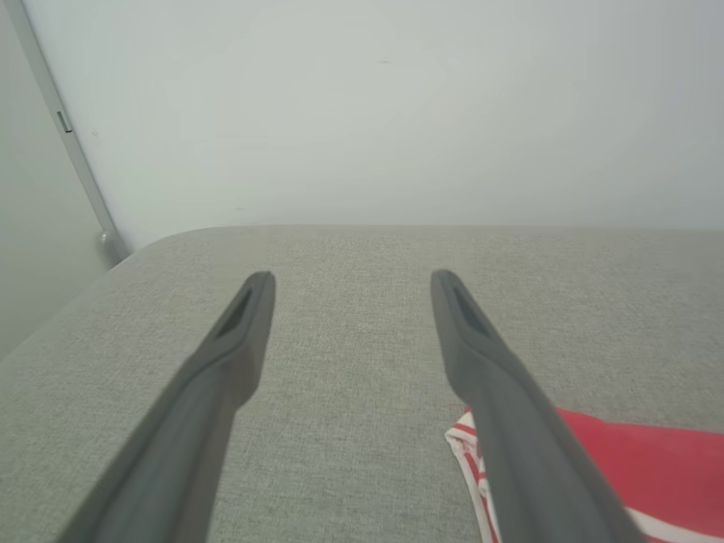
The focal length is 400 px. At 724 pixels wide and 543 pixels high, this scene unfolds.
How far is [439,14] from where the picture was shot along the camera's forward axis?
502 mm

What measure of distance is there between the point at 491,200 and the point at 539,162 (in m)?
0.090

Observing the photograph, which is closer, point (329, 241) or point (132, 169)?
point (329, 241)

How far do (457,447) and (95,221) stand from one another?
2.730ft

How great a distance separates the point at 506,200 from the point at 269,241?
1.254 feet

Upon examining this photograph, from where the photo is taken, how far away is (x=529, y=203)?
61.6cm

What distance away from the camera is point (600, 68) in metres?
0.498

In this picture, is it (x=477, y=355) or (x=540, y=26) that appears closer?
(x=477, y=355)

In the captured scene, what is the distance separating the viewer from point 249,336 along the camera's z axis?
85 millimetres

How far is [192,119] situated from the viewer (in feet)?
2.139

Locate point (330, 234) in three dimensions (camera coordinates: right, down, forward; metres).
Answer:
(-0.037, -0.044, 0.459)

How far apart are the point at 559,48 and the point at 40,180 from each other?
836 millimetres

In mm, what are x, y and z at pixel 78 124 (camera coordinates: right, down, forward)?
(-517, -268, 701)

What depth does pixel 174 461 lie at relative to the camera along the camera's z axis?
6.2 cm

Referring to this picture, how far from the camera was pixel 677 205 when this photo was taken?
574 mm

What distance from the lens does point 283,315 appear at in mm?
327

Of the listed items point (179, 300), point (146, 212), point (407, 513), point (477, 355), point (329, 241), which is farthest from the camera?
point (146, 212)

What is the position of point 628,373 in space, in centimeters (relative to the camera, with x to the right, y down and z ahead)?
(16.7, 6.4, 24.5)

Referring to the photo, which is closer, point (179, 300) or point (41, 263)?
point (179, 300)

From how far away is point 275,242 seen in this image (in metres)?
0.451

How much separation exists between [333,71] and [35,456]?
0.546 meters

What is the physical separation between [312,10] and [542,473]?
61.9cm

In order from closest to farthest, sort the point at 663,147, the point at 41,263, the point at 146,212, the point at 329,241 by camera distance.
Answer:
the point at 329,241, the point at 663,147, the point at 41,263, the point at 146,212
